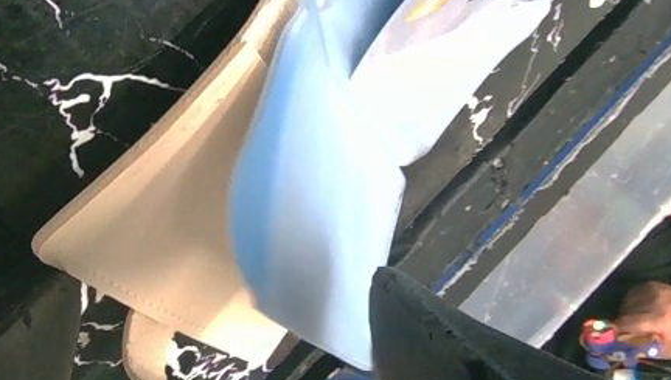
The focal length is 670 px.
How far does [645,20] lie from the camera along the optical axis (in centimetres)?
33.4

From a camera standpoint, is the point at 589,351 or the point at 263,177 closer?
the point at 263,177

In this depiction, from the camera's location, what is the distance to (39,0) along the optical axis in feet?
0.326

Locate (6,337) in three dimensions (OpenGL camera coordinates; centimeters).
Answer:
(-5.0, -2.2, -9.5)

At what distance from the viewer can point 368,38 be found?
0.525 feet

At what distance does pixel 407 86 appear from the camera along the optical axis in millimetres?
189

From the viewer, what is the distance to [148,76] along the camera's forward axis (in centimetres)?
12.6

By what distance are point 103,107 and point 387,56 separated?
0.247ft

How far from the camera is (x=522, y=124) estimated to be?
31.0 cm

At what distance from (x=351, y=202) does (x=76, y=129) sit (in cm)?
7.9

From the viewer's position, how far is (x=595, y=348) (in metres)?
1.007

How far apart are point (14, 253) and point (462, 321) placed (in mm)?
86

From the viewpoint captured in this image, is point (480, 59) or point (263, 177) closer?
point (263, 177)

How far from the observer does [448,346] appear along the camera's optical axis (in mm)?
99

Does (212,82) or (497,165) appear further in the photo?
(497,165)

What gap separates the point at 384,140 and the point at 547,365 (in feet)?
0.360

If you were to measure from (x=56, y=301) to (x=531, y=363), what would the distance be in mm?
85

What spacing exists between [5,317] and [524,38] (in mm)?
177

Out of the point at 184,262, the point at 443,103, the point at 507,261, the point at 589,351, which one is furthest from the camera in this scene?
the point at 589,351

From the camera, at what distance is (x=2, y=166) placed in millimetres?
112

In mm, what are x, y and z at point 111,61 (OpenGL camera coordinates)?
(-40, 23, -117)

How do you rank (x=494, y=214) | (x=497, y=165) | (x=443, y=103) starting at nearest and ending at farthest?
(x=443, y=103), (x=497, y=165), (x=494, y=214)

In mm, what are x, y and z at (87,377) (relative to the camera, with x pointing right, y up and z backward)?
(-67, -51, -174)
